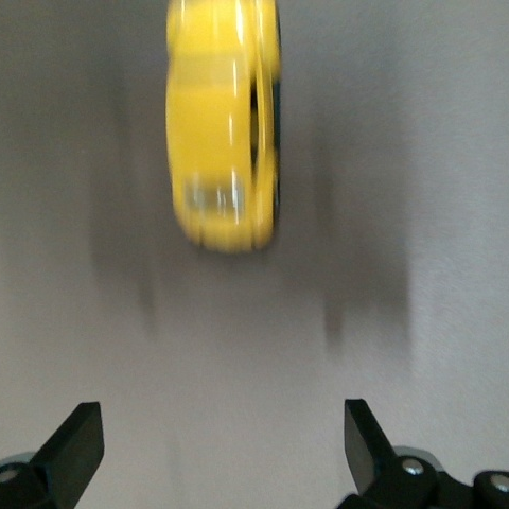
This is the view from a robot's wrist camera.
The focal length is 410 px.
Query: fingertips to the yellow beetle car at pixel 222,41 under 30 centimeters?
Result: Yep
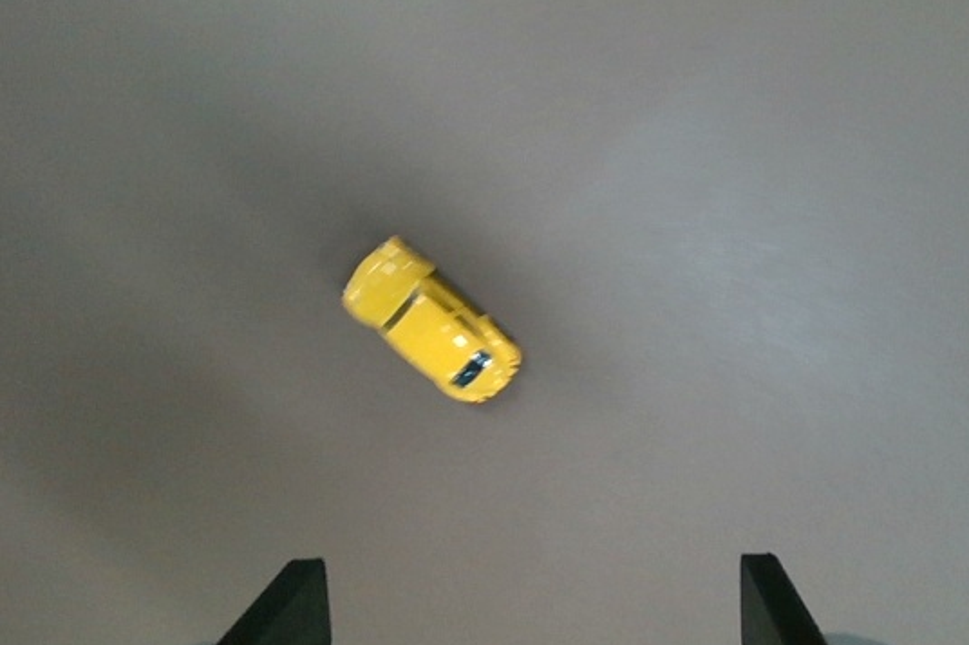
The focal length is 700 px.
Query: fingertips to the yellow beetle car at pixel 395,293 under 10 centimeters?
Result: Nope
